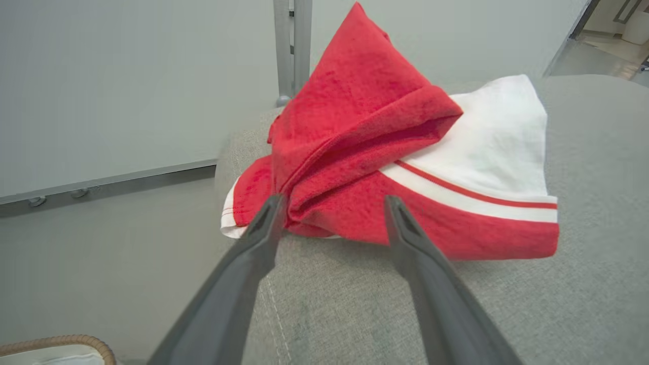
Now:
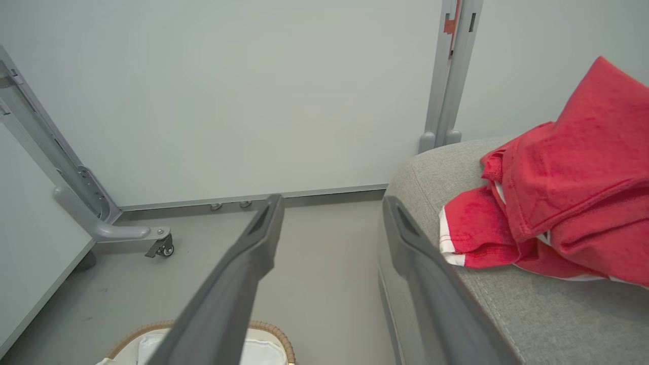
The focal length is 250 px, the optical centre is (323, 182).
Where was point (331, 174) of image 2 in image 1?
[182, 146]
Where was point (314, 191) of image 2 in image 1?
[166, 168]
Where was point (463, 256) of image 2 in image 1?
[245, 228]
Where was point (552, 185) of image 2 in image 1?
[286, 149]
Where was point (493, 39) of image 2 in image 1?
out of view
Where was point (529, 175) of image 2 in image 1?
[279, 138]
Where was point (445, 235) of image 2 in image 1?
[227, 208]
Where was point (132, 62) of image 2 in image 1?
out of view
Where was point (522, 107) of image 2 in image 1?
hidden
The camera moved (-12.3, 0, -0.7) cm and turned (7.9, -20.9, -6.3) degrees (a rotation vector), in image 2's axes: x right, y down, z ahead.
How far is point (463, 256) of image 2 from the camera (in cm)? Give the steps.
Same point in image 1: (245, 228)
Lens distortion: small
With the camera's turn undone = (245, 228) rotated by (-7.9, 20.9, 6.3) degrees = (331, 258)
Shift in x = 331 − 463 = -132 px
Pixels from centre = 331 − 323 = 8 px
Depth = (focal length × move right − pixels from centre × move ahead) / shift = (250 × (-12.3) − 8 × (-0.7)) / (-132) = (-3075 − (-5.6)) / (-132) = -3069.4 / (-132) = 23.3 cm
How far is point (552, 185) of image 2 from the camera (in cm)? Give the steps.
Same point in image 1: (286, 149)
Lens distortion: too large to triangulate
Estimated depth ≈ 16.9 cm
